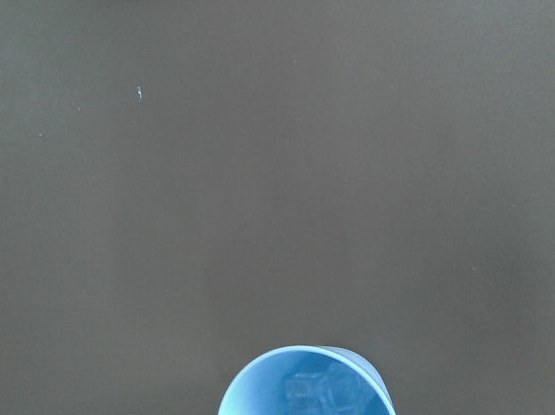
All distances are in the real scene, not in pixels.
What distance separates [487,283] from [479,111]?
98mm

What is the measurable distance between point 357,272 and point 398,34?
0.490 ft

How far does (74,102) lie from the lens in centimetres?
34.7

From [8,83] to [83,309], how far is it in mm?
200

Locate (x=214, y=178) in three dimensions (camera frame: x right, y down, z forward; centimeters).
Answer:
(-4.2, -1.9, 30.4)

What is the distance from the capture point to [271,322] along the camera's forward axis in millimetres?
276

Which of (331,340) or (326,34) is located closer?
(331,340)

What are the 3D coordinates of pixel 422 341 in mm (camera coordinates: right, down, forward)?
(80, 74, 251)

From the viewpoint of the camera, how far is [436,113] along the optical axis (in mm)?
272

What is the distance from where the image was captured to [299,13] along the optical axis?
308 millimetres

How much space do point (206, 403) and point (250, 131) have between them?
0.573ft

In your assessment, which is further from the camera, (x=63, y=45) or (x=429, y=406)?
(x=63, y=45)

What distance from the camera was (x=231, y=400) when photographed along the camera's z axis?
189 mm

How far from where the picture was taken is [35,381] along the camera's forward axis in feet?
1.03

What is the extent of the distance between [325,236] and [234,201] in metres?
0.06

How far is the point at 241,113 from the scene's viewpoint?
0.31m

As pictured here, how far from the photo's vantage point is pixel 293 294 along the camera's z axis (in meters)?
0.28

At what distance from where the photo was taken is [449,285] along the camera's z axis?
25.3cm

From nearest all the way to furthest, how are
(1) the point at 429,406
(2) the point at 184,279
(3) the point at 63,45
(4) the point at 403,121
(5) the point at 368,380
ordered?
(5) the point at 368,380
(1) the point at 429,406
(4) the point at 403,121
(2) the point at 184,279
(3) the point at 63,45

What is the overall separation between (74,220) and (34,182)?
5.0 cm

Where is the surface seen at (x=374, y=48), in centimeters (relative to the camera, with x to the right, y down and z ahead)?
(6.1, -10.0, 28.9)

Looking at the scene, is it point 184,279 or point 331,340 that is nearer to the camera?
point 331,340

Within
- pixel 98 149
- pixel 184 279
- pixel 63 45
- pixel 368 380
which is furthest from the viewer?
pixel 63 45
